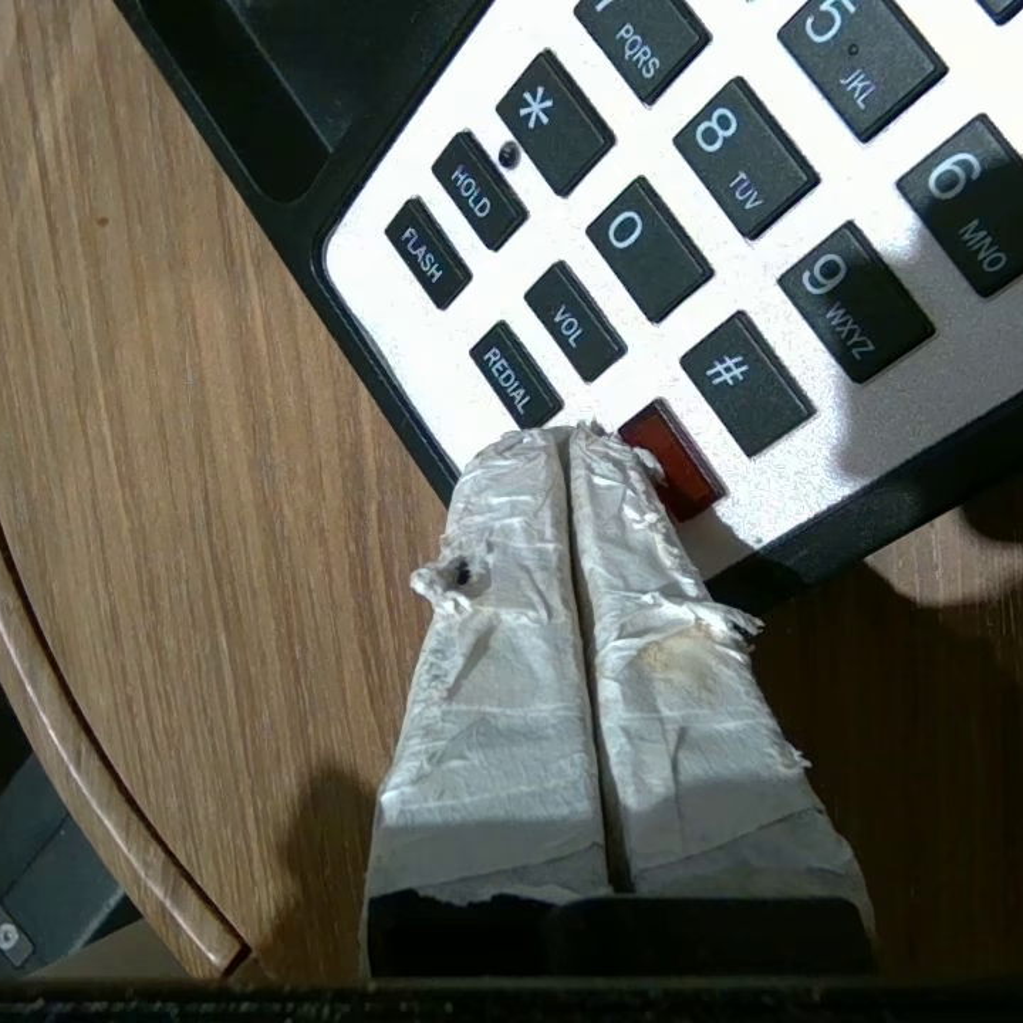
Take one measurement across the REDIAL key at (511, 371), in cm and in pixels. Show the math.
Real size ≈ 1.5 cm
Edge pixels: (486, 335), (547, 423)
Apparent size = √((547 − 486)² + (423 − 335)²) = 107 px
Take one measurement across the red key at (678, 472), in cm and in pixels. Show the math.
Real size ≈ 1.5 cm
Edge pixels: (639, 413), (704, 511)
Apparent size = √((704 − 639)² + (511 − 413)²) = 118 px
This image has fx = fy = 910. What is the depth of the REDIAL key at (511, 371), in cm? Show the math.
Distance = focal length × real size ÷ apparent size = 910 × 1.5 ÷ 107 = 12.8 cm
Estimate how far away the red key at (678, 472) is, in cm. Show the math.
Distance = focal length × real size ÷ apparent size = 910 × 1.5 ÷ 118 = 11.6 cm
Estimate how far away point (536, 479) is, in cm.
10.9
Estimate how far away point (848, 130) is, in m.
0.09
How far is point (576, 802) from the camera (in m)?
0.07
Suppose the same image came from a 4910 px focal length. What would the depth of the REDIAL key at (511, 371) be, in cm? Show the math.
Distance = focal length × real size ÷ apparent size = 4910 × 1.5 ÷ 107 = 68.8 cm
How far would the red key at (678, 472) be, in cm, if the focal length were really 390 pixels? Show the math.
Distance = focal length × real size ÷ apparent size = 390 × 1.5 ÷ 118 = 5.0 cm
